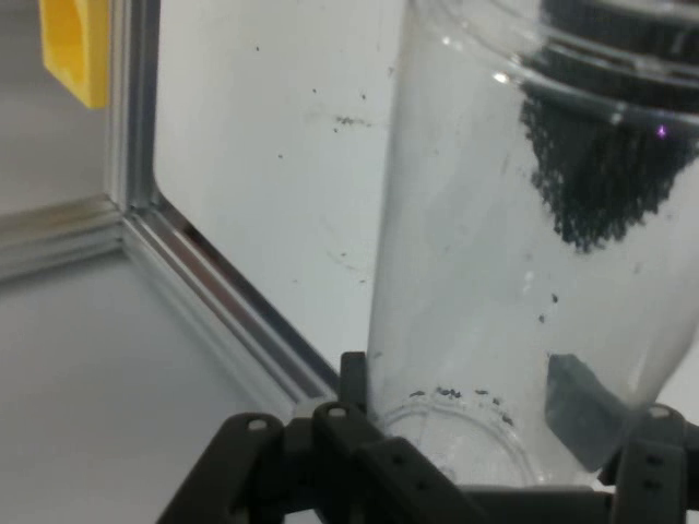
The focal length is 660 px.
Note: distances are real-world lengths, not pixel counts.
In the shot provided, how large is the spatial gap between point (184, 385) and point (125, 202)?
30.8 centimetres

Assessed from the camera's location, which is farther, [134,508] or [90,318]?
[90,318]

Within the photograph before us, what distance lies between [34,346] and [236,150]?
369mm

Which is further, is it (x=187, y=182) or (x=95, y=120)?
(x=95, y=120)

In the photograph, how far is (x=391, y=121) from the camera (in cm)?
46.2

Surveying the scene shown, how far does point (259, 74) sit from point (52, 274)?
0.487 metres

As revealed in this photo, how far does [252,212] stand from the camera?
0.623 m

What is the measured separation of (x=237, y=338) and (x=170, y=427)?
12.9cm

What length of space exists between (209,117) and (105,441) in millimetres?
353

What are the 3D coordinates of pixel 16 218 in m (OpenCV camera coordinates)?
(-0.438, -0.057, 0.878)

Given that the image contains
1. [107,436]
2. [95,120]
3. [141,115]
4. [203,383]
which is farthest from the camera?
[95,120]

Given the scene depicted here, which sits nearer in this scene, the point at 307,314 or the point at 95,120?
the point at 307,314

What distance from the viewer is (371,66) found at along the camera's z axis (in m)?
0.462

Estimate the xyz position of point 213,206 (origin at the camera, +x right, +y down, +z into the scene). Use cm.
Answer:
(-13.9, -5.6, 67.5)

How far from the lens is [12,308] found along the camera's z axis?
2.709 ft

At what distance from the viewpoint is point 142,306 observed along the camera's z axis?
86.8 cm

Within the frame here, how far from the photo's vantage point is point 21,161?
1094 millimetres

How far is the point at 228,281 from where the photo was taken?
86.9cm

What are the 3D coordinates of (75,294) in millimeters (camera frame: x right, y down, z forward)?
(-359, 42, 873)

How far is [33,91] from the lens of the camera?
4.119 feet

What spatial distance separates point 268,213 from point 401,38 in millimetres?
228

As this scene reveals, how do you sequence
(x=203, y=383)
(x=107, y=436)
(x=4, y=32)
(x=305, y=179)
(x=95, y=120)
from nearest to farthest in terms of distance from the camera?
1. (x=305, y=179)
2. (x=107, y=436)
3. (x=203, y=383)
4. (x=95, y=120)
5. (x=4, y=32)

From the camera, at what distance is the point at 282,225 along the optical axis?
0.593m
